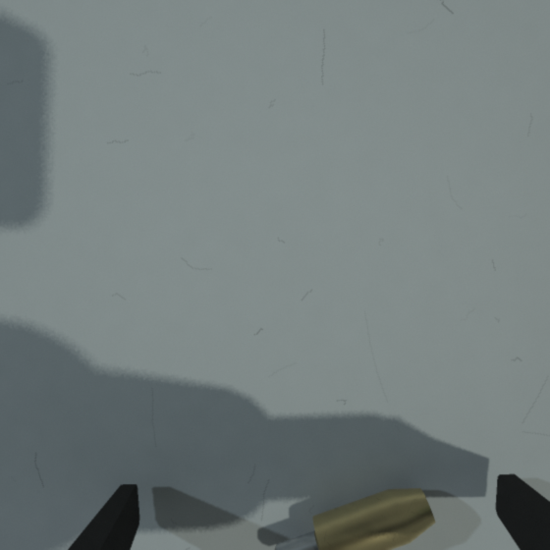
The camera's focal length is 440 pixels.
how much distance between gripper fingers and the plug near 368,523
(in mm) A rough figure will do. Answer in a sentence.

Measured at the fingertips, my distance to the plug near 368,523 is 12 millimetres.

